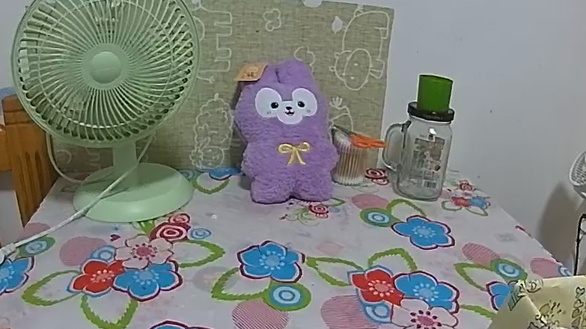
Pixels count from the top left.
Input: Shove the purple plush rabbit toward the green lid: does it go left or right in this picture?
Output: Right.
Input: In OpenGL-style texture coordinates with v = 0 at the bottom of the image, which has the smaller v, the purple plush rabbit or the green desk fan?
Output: The purple plush rabbit.
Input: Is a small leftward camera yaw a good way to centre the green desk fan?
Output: Yes.
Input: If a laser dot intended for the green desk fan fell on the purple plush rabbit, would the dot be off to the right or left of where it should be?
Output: Right.
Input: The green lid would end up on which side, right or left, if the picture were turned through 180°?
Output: Left.
